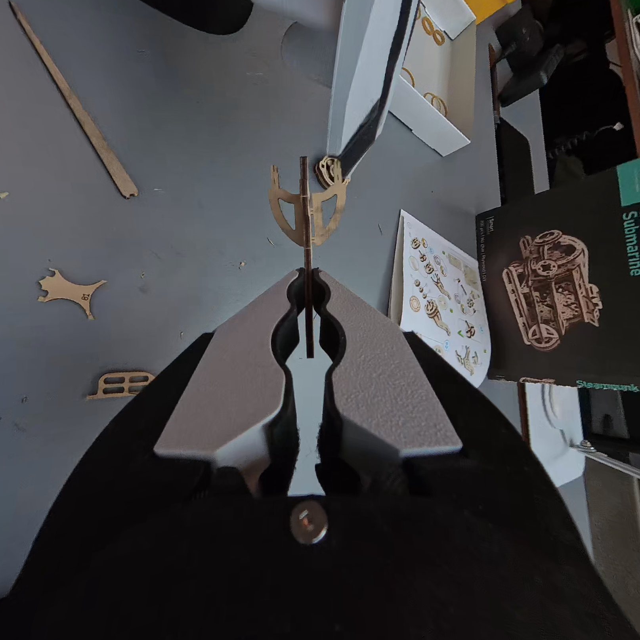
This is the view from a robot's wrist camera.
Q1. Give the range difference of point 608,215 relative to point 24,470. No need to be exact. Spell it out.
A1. one hundred forty-one millimetres

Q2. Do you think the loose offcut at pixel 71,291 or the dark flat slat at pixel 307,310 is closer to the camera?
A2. the dark flat slat

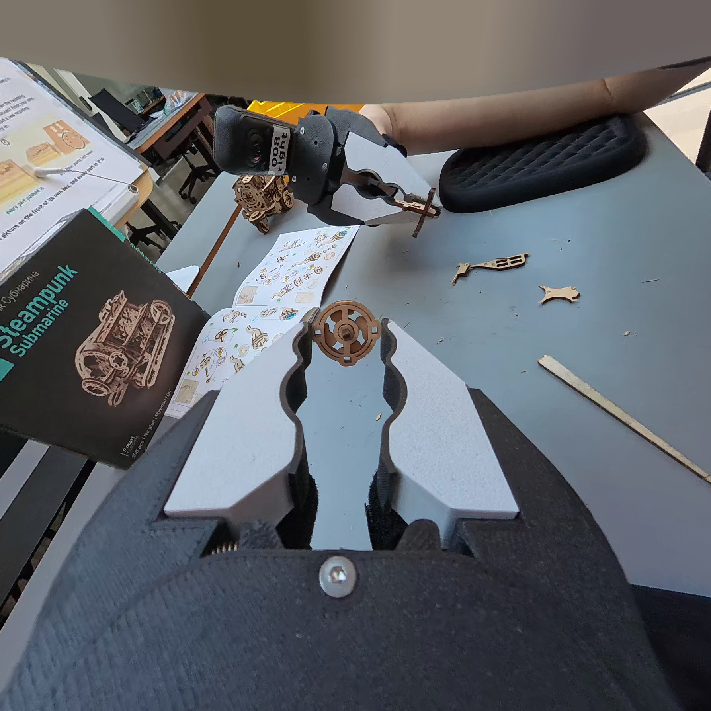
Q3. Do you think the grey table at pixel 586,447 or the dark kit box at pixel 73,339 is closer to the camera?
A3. the grey table

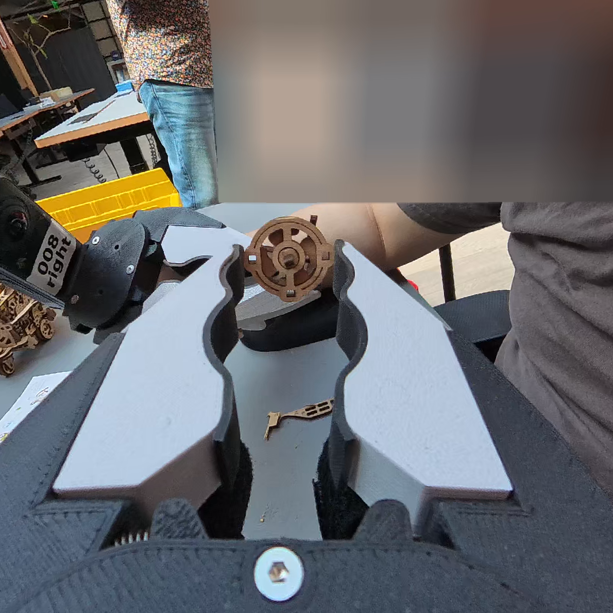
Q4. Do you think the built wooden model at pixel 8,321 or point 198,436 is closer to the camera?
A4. point 198,436

